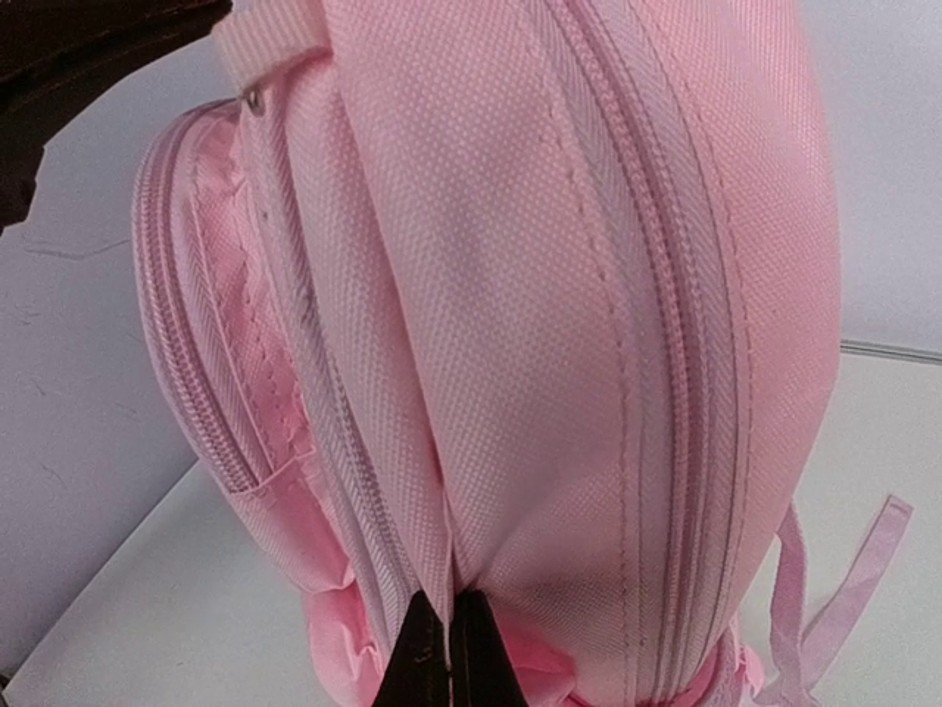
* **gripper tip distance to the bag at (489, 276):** 6.9 cm
